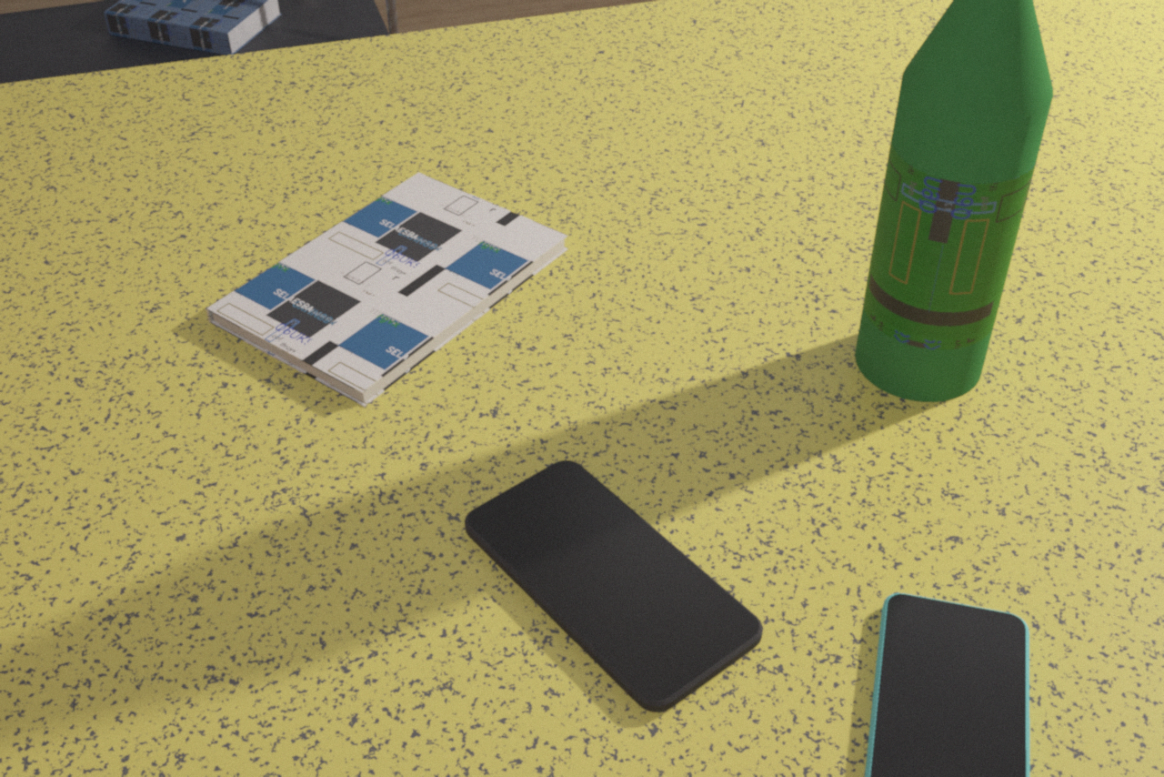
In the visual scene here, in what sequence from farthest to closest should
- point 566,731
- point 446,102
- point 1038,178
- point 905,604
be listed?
point 446,102
point 1038,178
point 905,604
point 566,731

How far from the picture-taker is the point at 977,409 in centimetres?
75.5

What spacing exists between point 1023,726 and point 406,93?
0.694 m

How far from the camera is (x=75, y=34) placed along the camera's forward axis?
6.178ft

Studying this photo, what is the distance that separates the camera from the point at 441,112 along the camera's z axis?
1.021m

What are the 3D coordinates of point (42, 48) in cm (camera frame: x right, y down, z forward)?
(-77.2, -48.6, 184.9)

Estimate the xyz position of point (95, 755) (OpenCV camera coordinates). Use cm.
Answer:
(-22.0, 16.6, 58.5)

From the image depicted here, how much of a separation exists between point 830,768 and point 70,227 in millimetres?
637

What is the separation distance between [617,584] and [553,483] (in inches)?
3.08

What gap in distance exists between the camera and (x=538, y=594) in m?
0.643

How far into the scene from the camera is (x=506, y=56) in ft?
3.580

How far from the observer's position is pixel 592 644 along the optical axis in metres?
0.619

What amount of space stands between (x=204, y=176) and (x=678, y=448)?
17.43 inches

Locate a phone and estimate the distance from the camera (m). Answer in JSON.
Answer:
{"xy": [614, 584], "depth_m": 0.647}

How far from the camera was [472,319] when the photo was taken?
82.0 centimetres

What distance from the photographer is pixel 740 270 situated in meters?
0.859

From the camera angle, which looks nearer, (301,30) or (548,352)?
(548,352)
